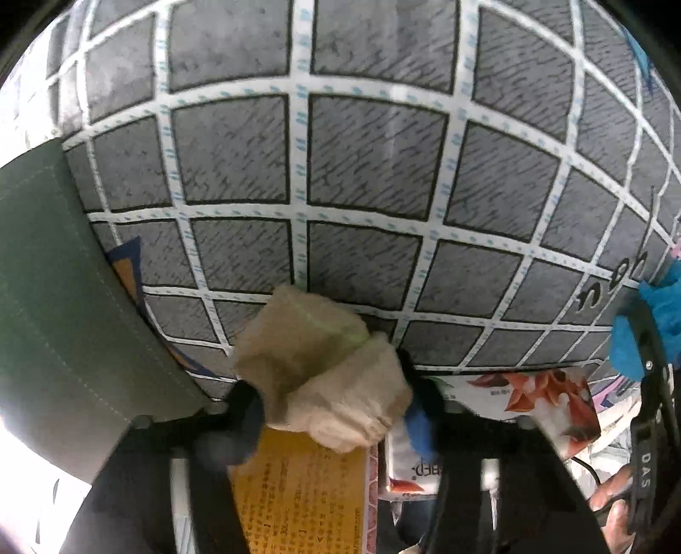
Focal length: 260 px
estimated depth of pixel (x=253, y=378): 3.3 inches
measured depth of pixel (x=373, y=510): 4.0 inches
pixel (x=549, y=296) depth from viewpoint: 3.2 inches
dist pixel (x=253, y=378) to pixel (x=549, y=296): 4.8 inches
